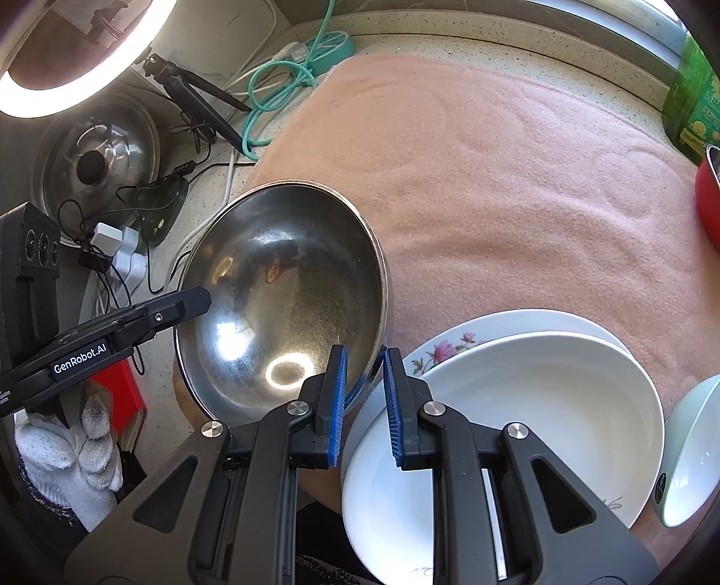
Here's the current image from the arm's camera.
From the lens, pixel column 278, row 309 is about 16.9 cm away.
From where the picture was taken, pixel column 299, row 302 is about 16.5 cm away.
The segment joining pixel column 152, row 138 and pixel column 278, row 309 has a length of 50.9 cm.
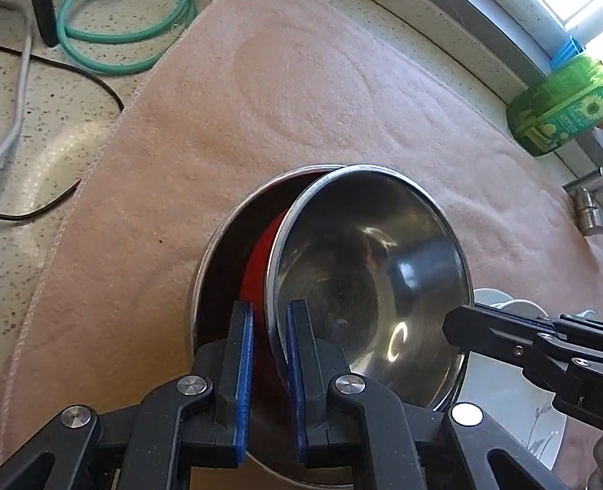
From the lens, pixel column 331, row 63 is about 29.0 cm away.
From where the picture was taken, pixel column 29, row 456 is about 5.1 cm away.
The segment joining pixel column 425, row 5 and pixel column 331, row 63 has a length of 24.6 cm.
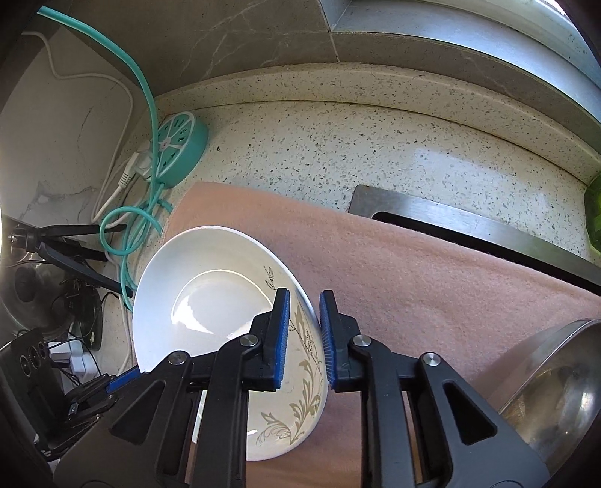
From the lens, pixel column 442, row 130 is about 17.5 cm away.
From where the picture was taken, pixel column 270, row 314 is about 10.0 cm away.
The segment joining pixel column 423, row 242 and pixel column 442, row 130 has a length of 12.8 cm.
